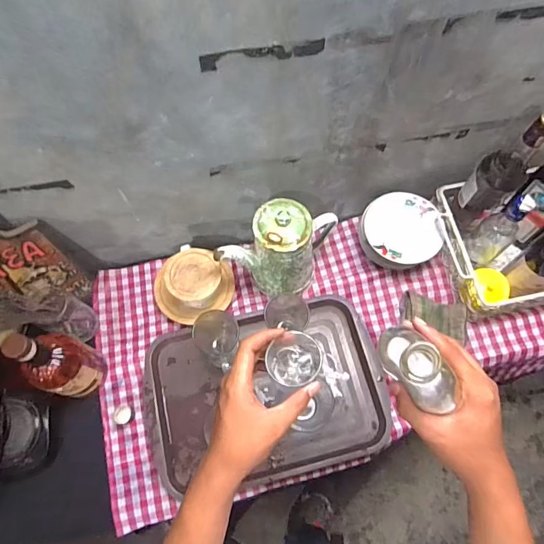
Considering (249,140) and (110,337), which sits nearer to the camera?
(249,140)

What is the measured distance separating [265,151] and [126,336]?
0.45m

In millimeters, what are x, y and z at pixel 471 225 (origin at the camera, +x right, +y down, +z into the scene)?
(381, -87, 759)

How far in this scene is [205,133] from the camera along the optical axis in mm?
584

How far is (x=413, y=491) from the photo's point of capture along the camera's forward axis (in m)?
1.30

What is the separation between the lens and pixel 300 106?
1.867ft

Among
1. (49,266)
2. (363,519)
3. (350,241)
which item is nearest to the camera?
(49,266)

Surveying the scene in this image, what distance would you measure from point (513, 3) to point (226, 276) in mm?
585

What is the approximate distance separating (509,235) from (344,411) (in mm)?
423

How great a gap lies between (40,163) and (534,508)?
5.794 feet

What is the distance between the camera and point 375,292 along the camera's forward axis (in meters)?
0.79

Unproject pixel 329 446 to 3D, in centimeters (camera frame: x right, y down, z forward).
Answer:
(10.3, 31.5, 68.9)

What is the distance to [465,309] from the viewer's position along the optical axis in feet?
2.43

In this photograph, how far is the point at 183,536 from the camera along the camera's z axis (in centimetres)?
34.9

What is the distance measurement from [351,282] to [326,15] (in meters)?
0.47

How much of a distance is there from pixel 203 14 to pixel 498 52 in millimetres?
395

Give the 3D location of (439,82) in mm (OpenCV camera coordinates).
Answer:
(239, -267, 580)

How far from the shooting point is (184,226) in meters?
0.79

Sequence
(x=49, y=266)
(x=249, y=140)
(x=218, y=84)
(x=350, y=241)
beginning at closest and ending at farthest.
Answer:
(x=218, y=84) → (x=249, y=140) → (x=49, y=266) → (x=350, y=241)

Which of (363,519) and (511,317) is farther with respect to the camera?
(363,519)

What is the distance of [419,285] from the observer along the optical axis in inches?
30.70

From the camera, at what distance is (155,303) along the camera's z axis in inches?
31.44

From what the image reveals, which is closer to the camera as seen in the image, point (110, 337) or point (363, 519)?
point (110, 337)
